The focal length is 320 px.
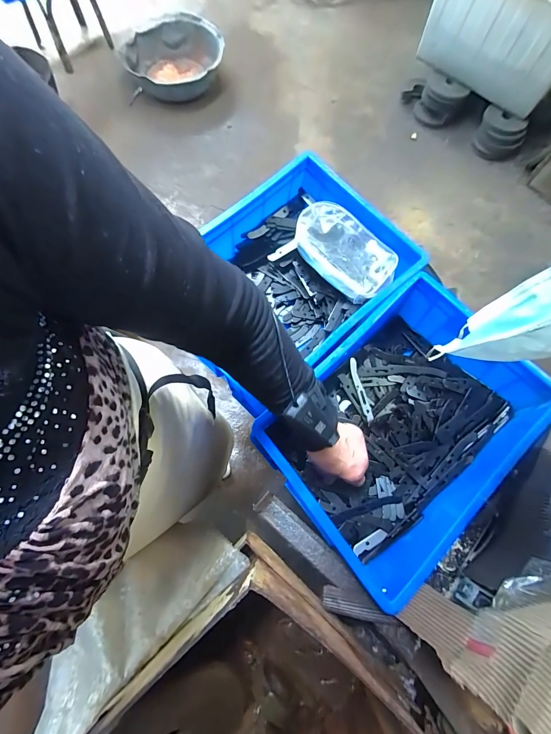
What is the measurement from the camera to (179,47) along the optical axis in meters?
1.732

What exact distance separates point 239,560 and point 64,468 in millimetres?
341

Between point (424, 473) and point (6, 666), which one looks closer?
point (6, 666)

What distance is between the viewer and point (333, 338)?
0.497 m

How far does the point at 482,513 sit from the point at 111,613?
567 millimetres

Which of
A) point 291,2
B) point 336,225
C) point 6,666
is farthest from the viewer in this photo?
point 291,2

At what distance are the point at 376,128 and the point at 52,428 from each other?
2136 mm

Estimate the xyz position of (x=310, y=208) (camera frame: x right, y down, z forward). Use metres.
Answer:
(0.067, -0.299, 0.612)

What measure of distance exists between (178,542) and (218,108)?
201.5cm

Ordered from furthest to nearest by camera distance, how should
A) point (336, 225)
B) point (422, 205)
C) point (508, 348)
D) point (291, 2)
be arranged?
point (291, 2) → point (422, 205) → point (336, 225) → point (508, 348)

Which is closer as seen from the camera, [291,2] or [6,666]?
[6,666]

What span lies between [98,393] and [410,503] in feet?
1.635

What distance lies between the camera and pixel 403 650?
42.0 centimetres

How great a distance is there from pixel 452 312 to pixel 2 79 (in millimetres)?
589

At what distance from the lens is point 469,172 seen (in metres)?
1.631

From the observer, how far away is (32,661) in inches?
6.59

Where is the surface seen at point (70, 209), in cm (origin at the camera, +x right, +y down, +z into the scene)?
(-8.8, -6.7, 13.8)

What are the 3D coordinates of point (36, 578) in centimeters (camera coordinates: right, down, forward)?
(-12.2, 10.9, 15.7)

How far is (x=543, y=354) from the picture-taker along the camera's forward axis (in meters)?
0.258

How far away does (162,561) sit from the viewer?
49.6 cm

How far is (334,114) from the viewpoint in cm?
179.2

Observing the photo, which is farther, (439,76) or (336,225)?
(439,76)

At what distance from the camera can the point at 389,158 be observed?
1.717 m
